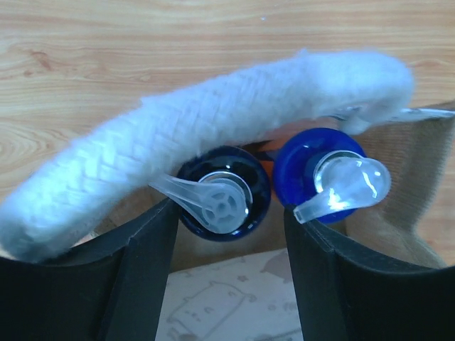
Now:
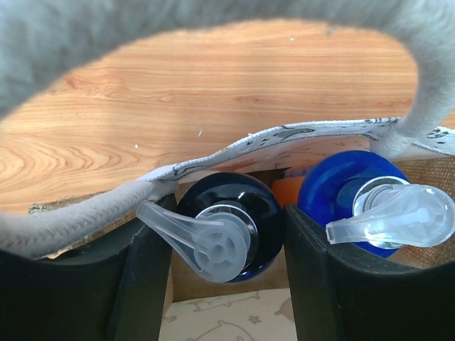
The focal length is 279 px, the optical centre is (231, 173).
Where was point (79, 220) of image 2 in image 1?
moved
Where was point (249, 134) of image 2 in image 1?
hidden
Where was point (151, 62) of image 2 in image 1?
[129, 43]
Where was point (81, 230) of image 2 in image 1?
moved
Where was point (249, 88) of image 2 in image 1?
[226, 66]
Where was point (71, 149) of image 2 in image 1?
[51, 132]
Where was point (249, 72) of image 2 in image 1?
[225, 50]
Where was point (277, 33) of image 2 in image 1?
[249, 13]
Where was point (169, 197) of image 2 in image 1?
moved
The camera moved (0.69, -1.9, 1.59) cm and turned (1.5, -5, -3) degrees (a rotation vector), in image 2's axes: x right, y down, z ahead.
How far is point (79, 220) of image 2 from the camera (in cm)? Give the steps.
Same point in image 1: it moved, so can't triangulate
Depth by eye ≈ 9.1 cm
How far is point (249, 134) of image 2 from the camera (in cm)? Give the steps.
Same point in image 1: hidden, so can't triangulate
Depth by eye ≈ 26.8 cm
